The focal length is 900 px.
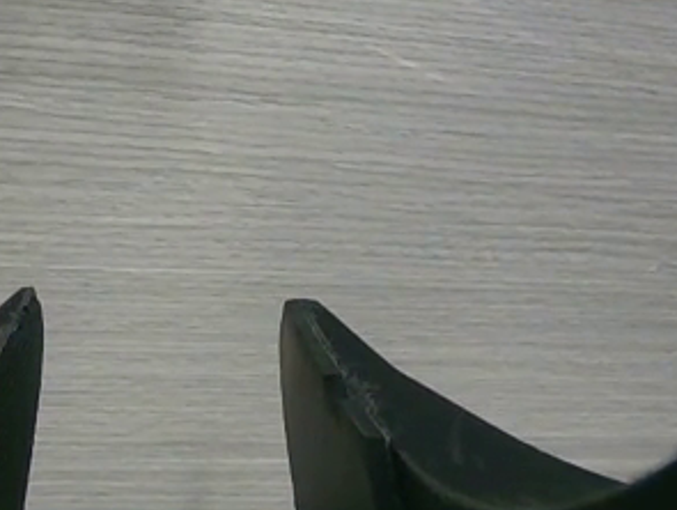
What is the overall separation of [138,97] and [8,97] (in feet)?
0.109

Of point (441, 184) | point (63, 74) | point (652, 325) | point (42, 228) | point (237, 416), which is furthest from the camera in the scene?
point (652, 325)

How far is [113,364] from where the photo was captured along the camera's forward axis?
27.2 cm

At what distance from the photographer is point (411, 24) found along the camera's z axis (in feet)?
0.778

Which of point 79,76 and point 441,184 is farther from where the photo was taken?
point 441,184

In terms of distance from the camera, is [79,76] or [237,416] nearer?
[79,76]

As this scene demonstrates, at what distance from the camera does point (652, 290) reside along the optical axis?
0.315 meters

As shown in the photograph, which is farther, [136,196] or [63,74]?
[136,196]

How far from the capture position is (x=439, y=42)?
0.242m

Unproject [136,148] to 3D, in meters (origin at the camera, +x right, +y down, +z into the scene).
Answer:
(-0.054, -0.028, 0.234)

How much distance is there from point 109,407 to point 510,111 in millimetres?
150

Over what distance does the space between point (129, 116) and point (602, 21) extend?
0.425 ft

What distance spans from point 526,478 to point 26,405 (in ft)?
0.238

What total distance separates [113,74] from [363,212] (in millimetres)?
84

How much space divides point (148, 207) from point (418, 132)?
7.8 cm

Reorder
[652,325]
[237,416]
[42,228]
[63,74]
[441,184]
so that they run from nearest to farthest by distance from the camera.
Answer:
1. [63,74]
2. [42,228]
3. [441,184]
4. [237,416]
5. [652,325]

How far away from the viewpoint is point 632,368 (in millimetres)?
333

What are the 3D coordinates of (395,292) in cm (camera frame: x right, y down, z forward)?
(1.7, 1.1, 28.6)

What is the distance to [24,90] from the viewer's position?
216 millimetres

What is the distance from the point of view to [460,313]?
0.976ft

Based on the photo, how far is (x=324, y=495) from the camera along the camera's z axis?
0.106 meters

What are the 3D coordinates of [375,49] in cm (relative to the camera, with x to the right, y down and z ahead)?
(0.9, -5.4, 23.8)

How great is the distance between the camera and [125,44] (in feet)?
0.713
